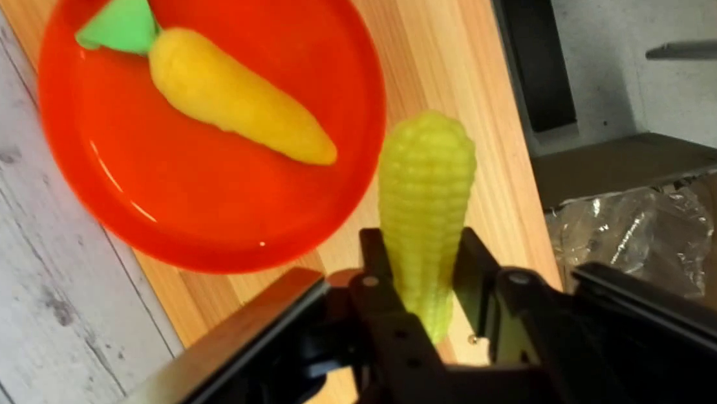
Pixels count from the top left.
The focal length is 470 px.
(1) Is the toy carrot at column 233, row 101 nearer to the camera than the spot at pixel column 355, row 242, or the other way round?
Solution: The toy carrot at column 233, row 101
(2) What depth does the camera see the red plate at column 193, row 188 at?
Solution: Approx. 27.8 cm
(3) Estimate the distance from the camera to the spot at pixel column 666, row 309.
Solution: Approx. 11.1 cm
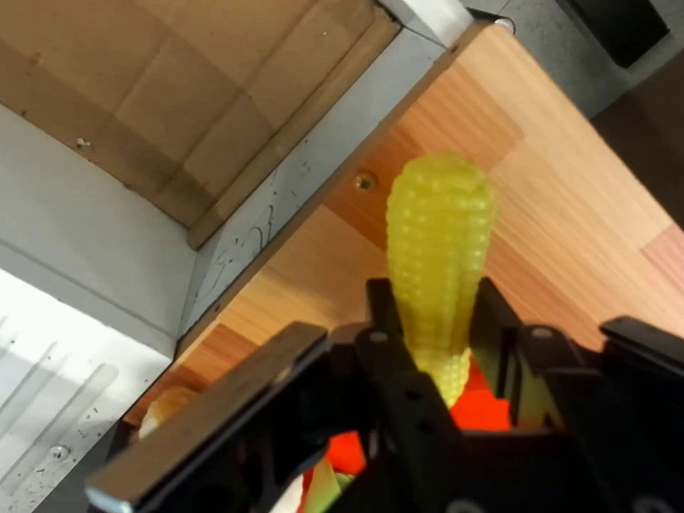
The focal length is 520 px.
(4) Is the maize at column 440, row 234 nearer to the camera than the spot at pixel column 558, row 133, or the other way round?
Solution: The maize at column 440, row 234
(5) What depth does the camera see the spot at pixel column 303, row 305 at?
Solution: Approx. 19.3 cm
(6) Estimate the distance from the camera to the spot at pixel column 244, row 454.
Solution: Approx. 9.5 cm
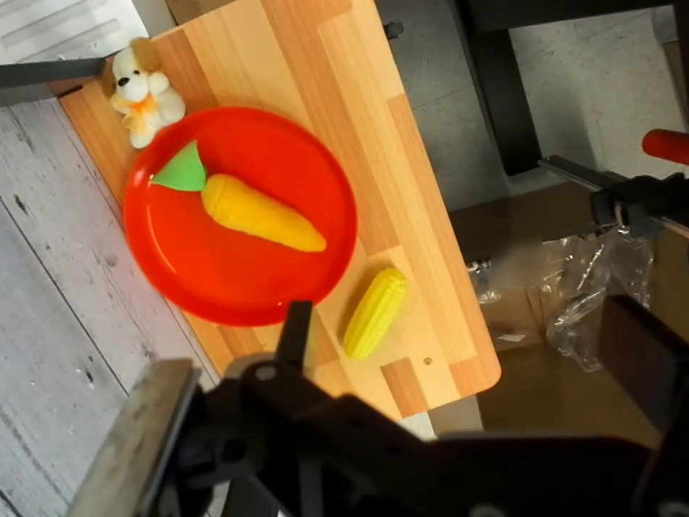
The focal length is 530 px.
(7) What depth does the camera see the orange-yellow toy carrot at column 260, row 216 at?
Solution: Approx. 40.6 cm
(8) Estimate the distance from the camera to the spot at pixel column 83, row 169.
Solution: Approx. 40.9 cm
